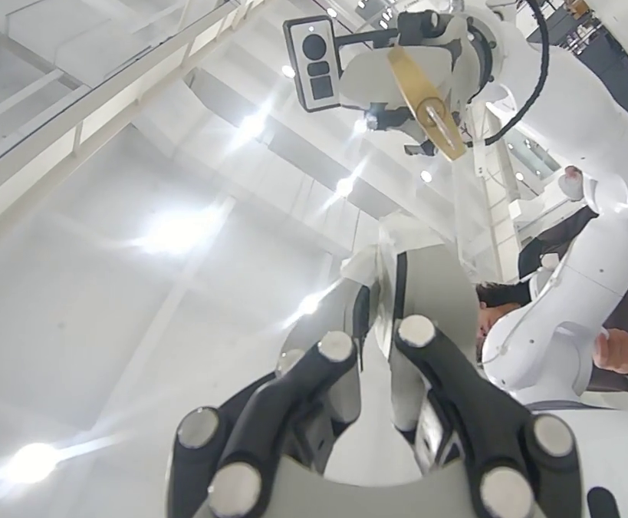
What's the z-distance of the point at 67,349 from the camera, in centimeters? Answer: Roughly 297.8 cm from the viewpoint.
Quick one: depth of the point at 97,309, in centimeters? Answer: It's 320.1 cm away.
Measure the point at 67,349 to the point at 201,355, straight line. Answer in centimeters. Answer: ~100.3 cm
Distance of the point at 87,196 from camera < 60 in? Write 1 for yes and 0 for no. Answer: 0
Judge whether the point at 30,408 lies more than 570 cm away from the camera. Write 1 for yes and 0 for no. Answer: 0
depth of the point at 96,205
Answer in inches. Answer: It's 139.9 in away.
